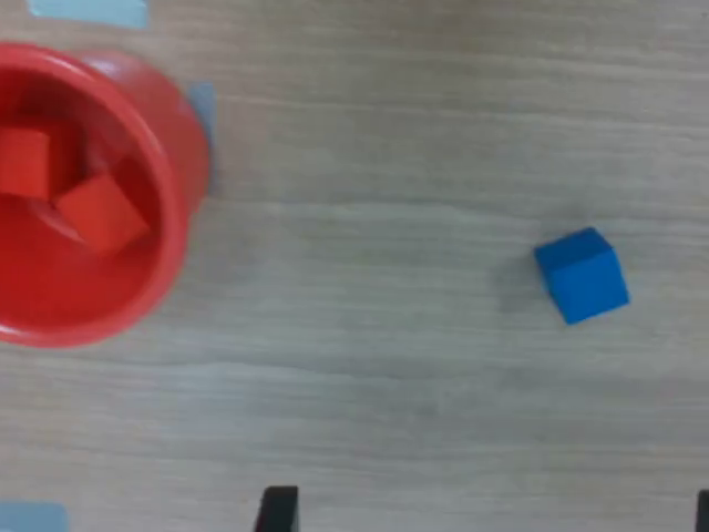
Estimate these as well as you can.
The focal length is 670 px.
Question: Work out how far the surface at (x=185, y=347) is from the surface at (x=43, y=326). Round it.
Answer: 9 centimeters

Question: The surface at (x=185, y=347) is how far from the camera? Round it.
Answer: 31 centimeters

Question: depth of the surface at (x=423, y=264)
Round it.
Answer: 29 centimeters

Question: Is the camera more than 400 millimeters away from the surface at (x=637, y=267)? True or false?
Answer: false

